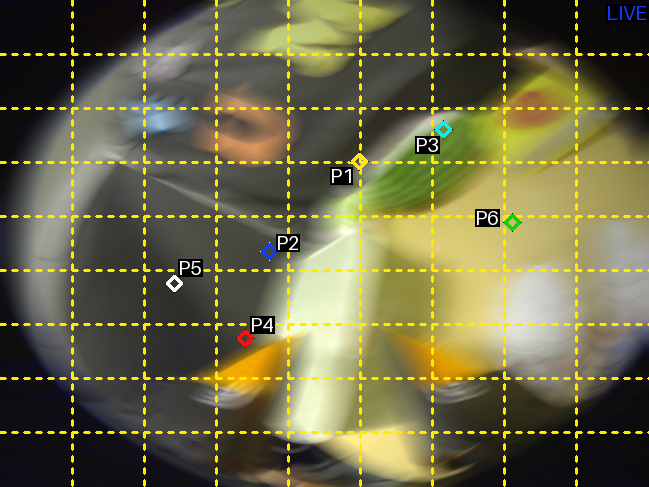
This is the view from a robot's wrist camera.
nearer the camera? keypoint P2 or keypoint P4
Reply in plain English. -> Closer: keypoint P4
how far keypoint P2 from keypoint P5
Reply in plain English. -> Around 0.481 m, point to point.
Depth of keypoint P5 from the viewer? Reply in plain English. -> About 0.754 m from the camera.
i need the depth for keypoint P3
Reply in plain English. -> Roughly 0.277 m from the viewpoint.
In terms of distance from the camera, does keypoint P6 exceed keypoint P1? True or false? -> false
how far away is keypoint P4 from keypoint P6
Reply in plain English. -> Estimated: 0.994 m.
